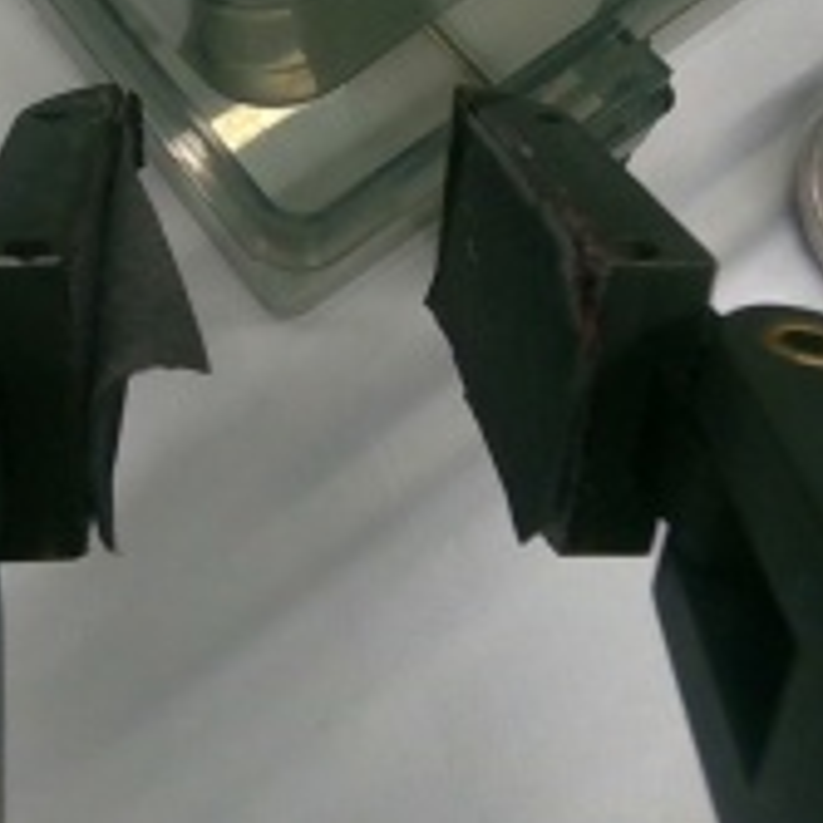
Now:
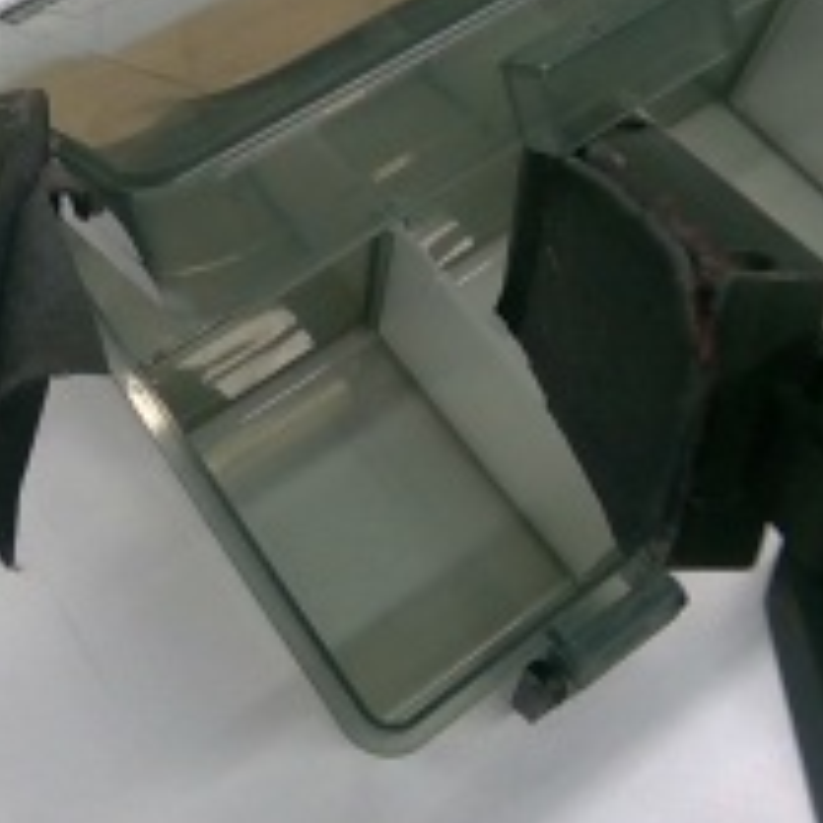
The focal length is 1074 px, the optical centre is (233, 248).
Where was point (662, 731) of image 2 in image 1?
hidden
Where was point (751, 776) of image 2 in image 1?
hidden
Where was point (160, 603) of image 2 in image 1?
hidden
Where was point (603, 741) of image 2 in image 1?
hidden
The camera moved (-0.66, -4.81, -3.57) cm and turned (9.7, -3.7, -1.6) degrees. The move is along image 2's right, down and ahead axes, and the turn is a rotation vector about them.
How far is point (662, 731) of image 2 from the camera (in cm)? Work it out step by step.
Same point in image 1: hidden, so can't triangulate
Depth ≈ 17.7 cm
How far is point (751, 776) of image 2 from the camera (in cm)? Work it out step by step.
Same point in image 1: hidden, so can't triangulate
Depth ≈ 17.3 cm
